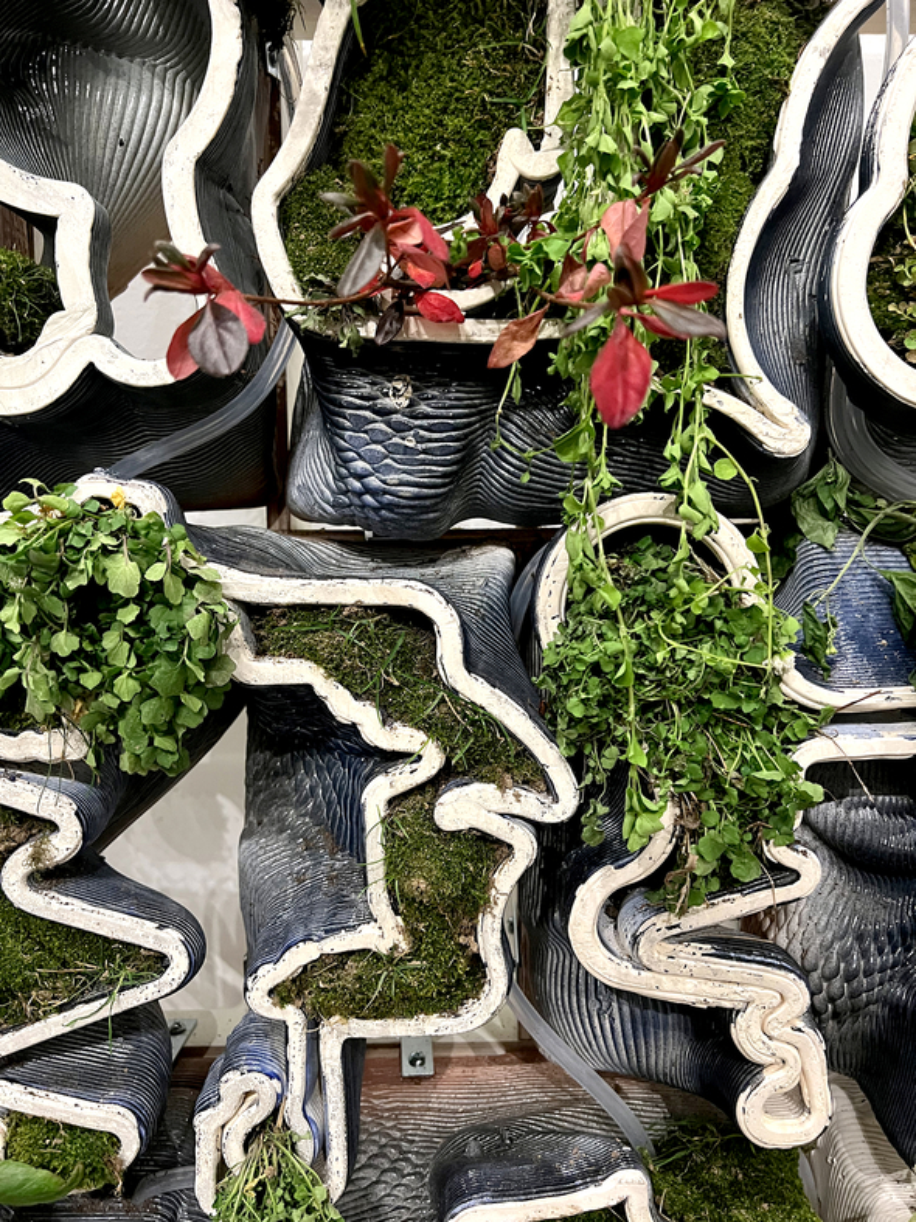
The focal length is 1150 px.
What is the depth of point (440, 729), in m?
0.657
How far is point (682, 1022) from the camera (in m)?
0.773
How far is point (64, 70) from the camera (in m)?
0.749
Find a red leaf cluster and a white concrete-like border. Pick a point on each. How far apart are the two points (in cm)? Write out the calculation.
Red leaf cluster: at (211, 320), depth ≈ 52.0 cm
White concrete-like border: at (665, 935), depth ≈ 68.6 cm
Gap in the image plane ≈ 40.0 cm
Depth gap = 68.6 − 52.0 = 16.6 cm
Straight-line distance = √(gap in the image plane² + depth gap²) = √(40.0² + 16.6²) = 43.3 cm
